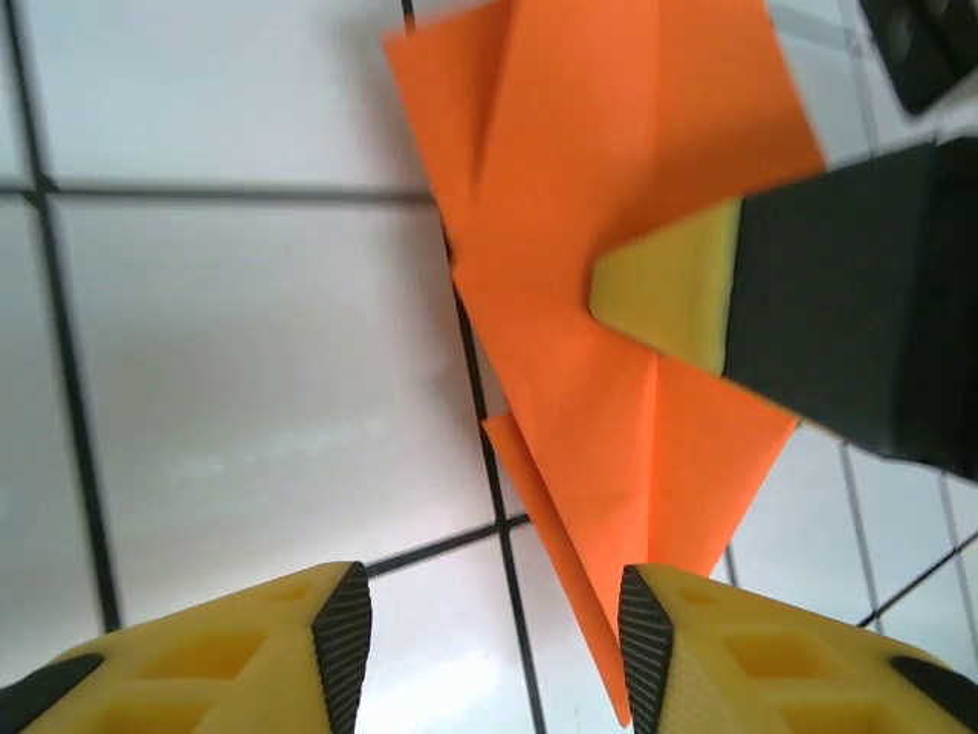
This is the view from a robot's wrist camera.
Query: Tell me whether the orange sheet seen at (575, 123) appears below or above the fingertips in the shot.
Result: Above.
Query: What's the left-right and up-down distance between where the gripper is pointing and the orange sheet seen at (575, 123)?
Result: Right 1.9 cm; up 6.1 cm.
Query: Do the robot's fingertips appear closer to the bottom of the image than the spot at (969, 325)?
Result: Yes.
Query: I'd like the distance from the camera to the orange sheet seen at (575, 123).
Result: Roughly 14.4 cm.
